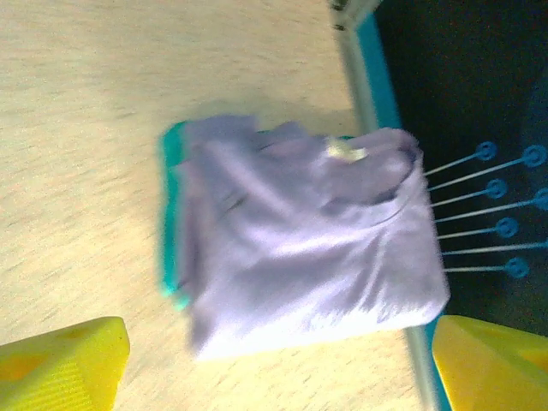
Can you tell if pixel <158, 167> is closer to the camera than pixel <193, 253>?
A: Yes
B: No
B
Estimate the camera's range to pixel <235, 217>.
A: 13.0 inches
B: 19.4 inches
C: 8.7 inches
C
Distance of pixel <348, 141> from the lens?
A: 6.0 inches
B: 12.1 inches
B
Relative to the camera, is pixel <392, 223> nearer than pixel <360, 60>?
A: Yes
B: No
A
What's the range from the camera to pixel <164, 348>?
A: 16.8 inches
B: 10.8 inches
B
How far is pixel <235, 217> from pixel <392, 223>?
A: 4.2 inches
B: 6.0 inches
B
